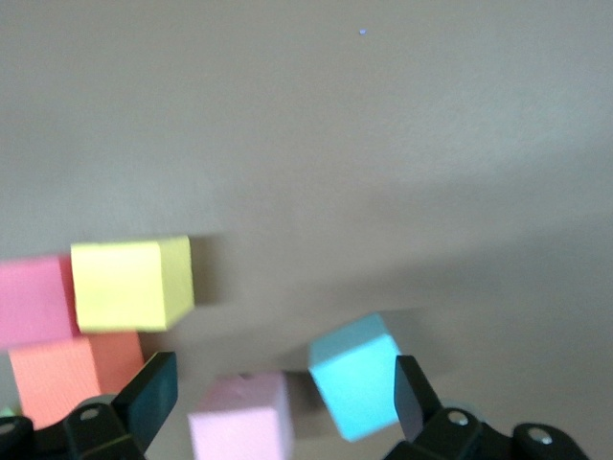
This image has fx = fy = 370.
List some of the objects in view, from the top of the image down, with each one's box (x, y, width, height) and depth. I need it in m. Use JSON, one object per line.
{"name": "yellow cube", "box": [71, 237, 123, 96], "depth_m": 0.255}
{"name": "pink cube", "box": [0, 255, 79, 95], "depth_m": 0.258}
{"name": "light blue cube", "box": [309, 313, 91, 129], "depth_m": 0.257}
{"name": "orange cube", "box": [10, 333, 134, 96], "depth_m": 0.259}
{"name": "pink cube", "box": [189, 372, 104, 88], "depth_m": 0.258}

